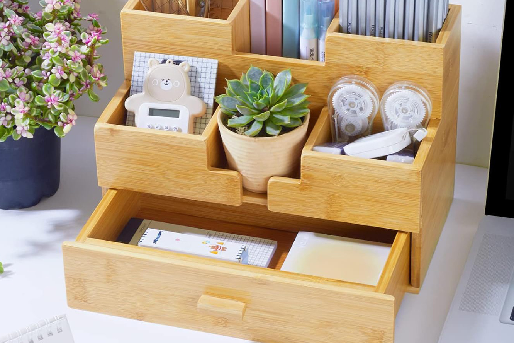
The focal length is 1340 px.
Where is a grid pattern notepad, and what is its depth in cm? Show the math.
Position in the image: (251, 243)
Opposite edges: (141, 224), (274, 251)
Size in the image = √((274 - 141)² + (251 - 224)²) = 136 px
Physical size ≈ 13.3 cm
Distance from the camera = focal length · physical size / size in the image = 1340 · 13.3 / 136 = 131.0 cm
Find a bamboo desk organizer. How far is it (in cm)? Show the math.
Position in the image: (277, 211)
Opposite edges: (65, 255), (453, 144)
Size in the image = √((453 - 65)² + (255 - 144)²) = 404 px
Physical size ≈ 37.6 cm
Distance from the camera = focal length · physical size / size in the image = 1340 · 37.6 / 404 = 124.7 cm
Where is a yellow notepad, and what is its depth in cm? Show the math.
Position in the image: (337, 258)
Opposite edges: (288, 253), (385, 261)
Size in the image = √((385 - 288)² + (261 - 253)²) = 97 px
Physical size ≈ 9.2 cm
Distance from the camera = focal length · physical size / size in the image = 1340 · 9.2 / 97 = 127.1 cm
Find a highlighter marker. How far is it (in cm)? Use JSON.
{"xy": [290, 4], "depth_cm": 129.0}
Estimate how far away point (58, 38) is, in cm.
130.3
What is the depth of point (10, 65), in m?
1.338
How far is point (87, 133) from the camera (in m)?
1.542
